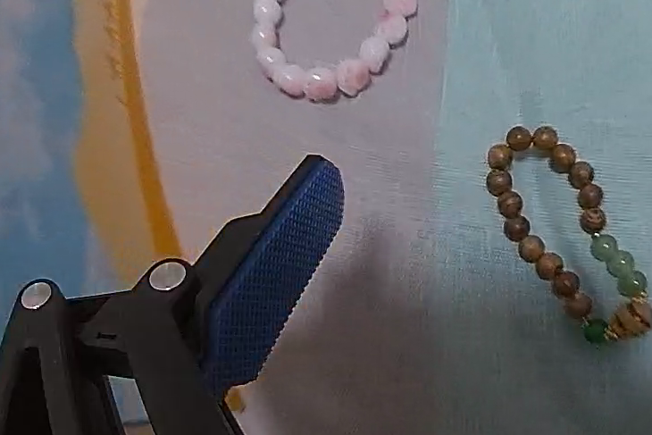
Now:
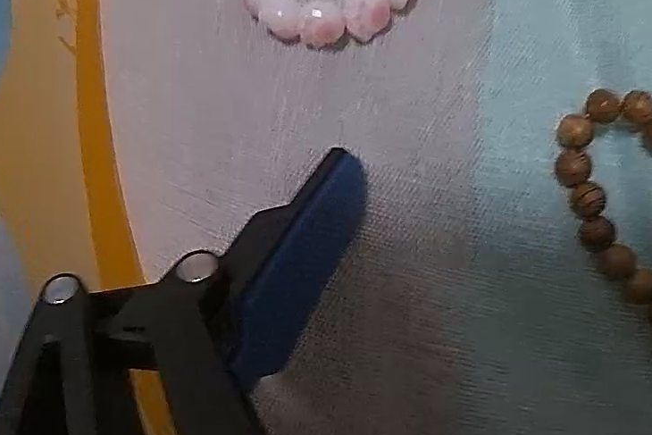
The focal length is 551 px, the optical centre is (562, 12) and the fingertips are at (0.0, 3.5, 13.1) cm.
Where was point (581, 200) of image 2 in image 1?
[504, 204]
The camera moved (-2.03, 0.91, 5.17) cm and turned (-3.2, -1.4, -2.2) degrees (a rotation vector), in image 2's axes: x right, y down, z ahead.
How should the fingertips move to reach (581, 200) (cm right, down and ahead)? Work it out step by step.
In image 1: (504, 204)
Lens distortion: too large to triangulate
Depth ~ 11.4 cm
Right of the camera ~ 0.4 cm
Down from the camera ~ 4.1 cm
From the fingertips = (right, down, depth) - fingertips = (0.4, 4.1, 11.4) - (0.0, 3.5, 13.1) = (0.4, 0.6, -1.7) cm
If I closed now, would that point be between the fingertips? yes
